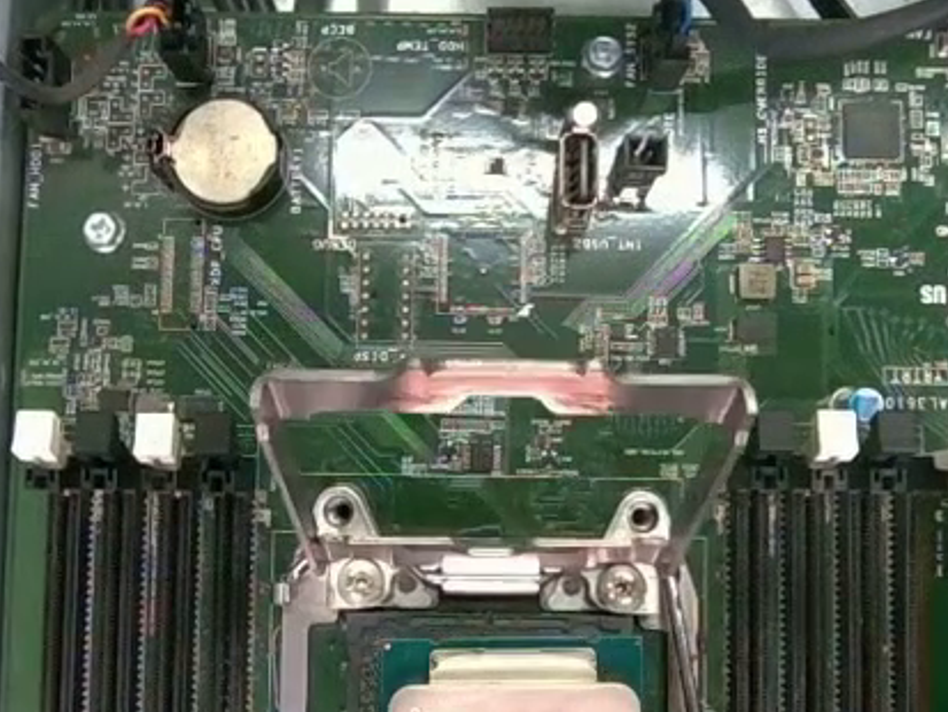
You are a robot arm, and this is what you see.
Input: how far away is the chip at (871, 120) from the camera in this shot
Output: roughly 173 mm
